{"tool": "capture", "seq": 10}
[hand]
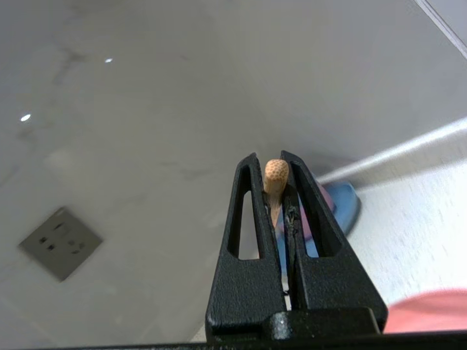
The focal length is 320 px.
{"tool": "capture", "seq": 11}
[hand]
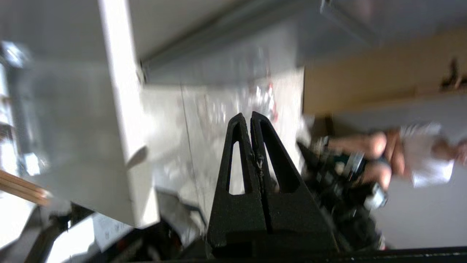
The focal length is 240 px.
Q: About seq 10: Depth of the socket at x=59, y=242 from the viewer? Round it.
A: The camera is 51 cm from the socket at x=59, y=242.
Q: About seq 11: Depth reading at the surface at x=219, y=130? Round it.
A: The depth is 134 cm.
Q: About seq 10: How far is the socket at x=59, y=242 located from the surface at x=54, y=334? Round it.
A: 14 cm
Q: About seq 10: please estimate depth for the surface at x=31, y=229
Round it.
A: It's 51 cm away.
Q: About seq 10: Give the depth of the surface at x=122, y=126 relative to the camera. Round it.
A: About 59 cm.
